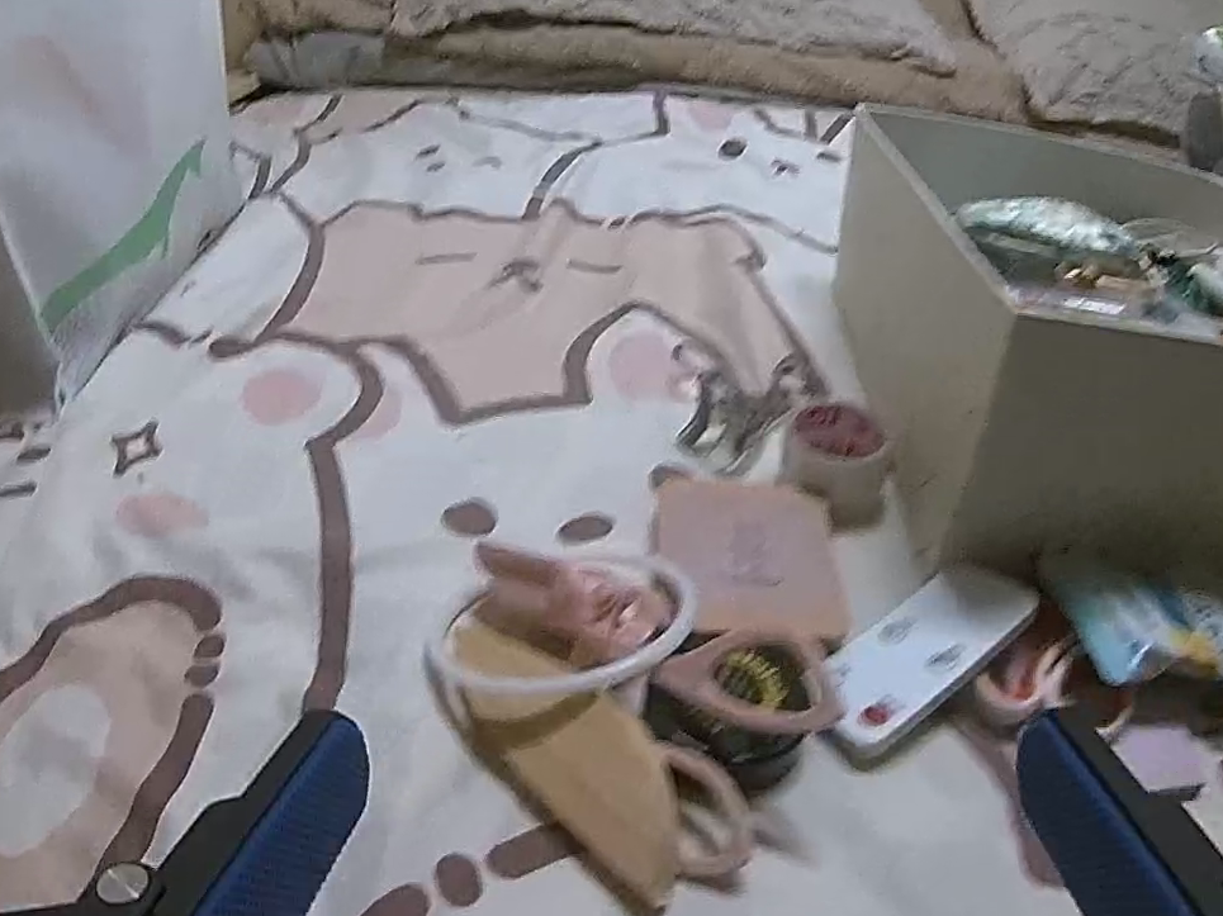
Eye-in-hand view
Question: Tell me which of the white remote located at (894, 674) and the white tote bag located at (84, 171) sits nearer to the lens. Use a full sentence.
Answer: Of the white remote located at (894, 674) and the white tote bag located at (84, 171), nearest the camera position is the white remote.

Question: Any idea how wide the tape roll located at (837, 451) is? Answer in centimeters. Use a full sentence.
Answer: Edge to edge, the tape roll located at (837, 451) spans 4.1 centimeters.

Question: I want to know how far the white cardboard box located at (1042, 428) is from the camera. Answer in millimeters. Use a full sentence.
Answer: The white cardboard box located at (1042, 428) sits 228 millimeters from the camera.

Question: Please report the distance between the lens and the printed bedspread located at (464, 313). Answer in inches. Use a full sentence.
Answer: The distance from the camera to the printed bedspread located at (464, 313) is 15.7 inches.

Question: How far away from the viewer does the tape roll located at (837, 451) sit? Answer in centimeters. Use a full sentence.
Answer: In this image, the depth of the tape roll located at (837, 451) is roughly 30.1 centimeters.

